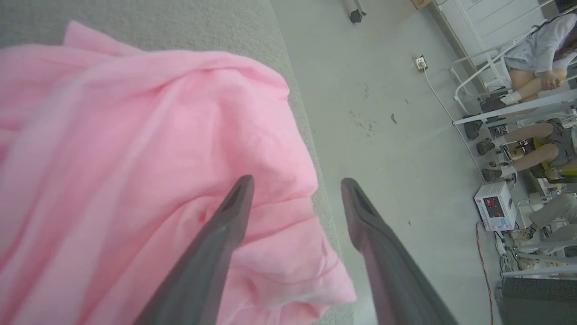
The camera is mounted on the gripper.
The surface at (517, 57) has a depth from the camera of 138.5 centimetres.
